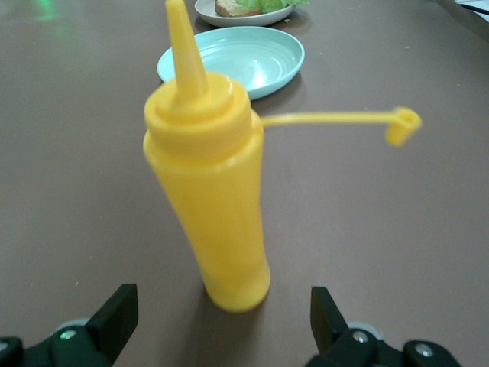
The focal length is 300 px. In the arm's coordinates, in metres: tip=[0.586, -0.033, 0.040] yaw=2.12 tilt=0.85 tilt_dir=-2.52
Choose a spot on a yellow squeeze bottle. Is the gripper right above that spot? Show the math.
Yellow squeeze bottle: at (204, 135)
Where the gripper would land: (226, 292)
Offset right in the image: about 0.008 m (as if seen from straight overhead; perspective puts the point's pixel left of the landing spot)
Offset up in the image: about 0.007 m
Image right, in the arm's axes = (cos(yaw), sin(yaw)) = (cos(2.12), sin(2.12)) = (-0.522, 0.853)
Image up, in the arm's axes = (-sin(yaw), cos(yaw)) = (-0.853, -0.522)
Move = offset right * image right + offset up * image up = 0.008 * (-0.522, 0.853) + 0.007 * (-0.853, -0.522) = (-0.010, 0.003) m
New position = tip + move = (0.586, -0.033) + (-0.010, 0.003) = (0.576, -0.030) m
Length of the move = sqrt((-0.010)^2 + 0.003^2) = 0.010 m
Lined up (within 0.02 m)? 0.010 < 0.02, so yes
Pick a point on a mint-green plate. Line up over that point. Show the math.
Mint-green plate: at (262, 57)
Where the gripper would land: (226, 292)
Offset right in the image: about 0.038 m
Offset up in the image: about 0.360 m
Image right, in the arm's axes = (cos(yaw), sin(yaw)) = (cos(2.12), sin(2.12)) = (-0.522, 0.853)
Image up, in the arm's axes = (-sin(yaw), cos(yaw)) = (-0.853, -0.522)
Move = offset right * image right + offset up * image up = 0.038 * (-0.522, 0.853) + 0.360 * (-0.853, -0.522) = (-0.327, -0.156) m
New position = tip + move = (0.586, -0.033) + (-0.327, -0.156) = (0.259, -0.189) m
Length of the move = sqrt((-0.327)^2 + (-0.156)^2) = 0.362 m
Already lined up (within 0.02 m)? 0.362 >= 0.02, so no
